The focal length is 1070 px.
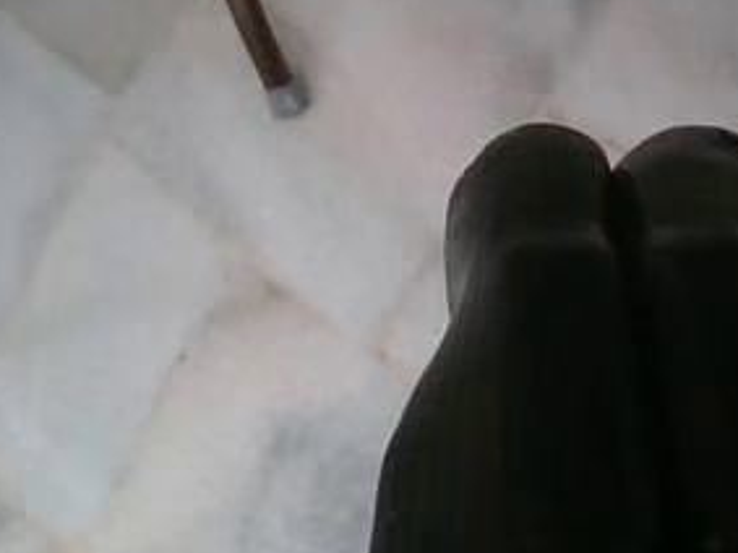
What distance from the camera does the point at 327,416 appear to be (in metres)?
0.732

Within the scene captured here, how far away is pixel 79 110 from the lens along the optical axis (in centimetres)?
81.8

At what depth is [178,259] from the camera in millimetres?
779

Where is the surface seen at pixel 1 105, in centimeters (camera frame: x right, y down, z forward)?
(-27.4, -13.1, 84.9)

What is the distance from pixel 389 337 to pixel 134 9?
1.020 ft

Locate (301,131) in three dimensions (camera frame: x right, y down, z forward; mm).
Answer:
(-46, -99, 740)

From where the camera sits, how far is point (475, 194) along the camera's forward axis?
93mm

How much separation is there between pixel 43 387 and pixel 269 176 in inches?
9.03

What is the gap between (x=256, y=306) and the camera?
75.3cm

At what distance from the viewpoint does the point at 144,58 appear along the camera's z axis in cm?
79.5

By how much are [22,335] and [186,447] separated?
15.7 centimetres

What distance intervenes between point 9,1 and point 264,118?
247 millimetres

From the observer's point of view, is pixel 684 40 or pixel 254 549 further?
pixel 254 549

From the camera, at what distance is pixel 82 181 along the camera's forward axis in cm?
81.4

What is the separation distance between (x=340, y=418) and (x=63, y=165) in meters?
0.283

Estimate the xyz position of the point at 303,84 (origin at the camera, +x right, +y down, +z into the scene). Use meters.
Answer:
(-0.044, -0.131, 0.739)

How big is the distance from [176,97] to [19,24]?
156 mm

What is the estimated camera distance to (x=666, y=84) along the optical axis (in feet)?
2.121

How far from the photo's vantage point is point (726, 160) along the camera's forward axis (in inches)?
3.41
